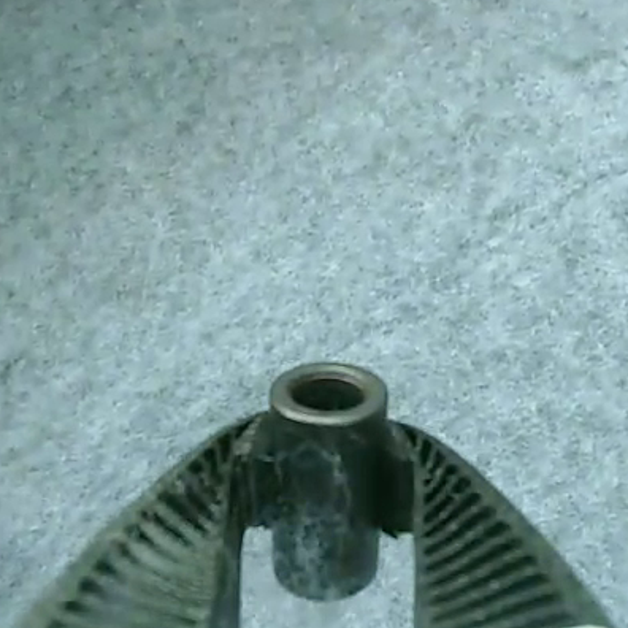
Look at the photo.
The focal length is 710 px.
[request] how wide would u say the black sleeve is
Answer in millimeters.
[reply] The black sleeve: about 26 millimeters.
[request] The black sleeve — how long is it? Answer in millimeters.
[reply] Around 40 millimeters, longest side.
